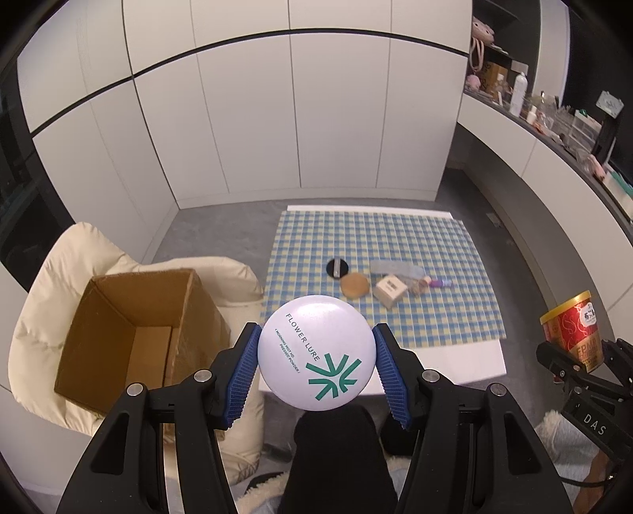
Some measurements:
Query: What's the distance from my viewpoint to the point at x=399, y=74 (m)? Answer in JSON.
Result: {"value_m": 0.859}
Query: What's the distance from my viewpoint to the white compact seen at x=316, y=352 (m)? Answer in JSON.
Result: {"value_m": 0.103}
Query: What's the distance from my viewpoint to the cardboard box seen at x=134, y=316 (m)? Answer in JSON.
Result: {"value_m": 0.476}
Query: What's the distance from my viewpoint to the point at x=134, y=344 (m)? Answer in JSON.
Result: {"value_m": 0.485}
Query: What's the distance from my viewpoint to the point at x=409, y=327 (m)? Answer in JSON.
Result: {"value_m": 0.479}
Query: What's the distance from my viewpoint to the point at x=323, y=331 (m)? Answer in JSON.
Result: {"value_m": 0.107}
Query: the camera and the point at x=283, y=201 more than 0.9 m apart? Answer in JSON.
Result: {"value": true}
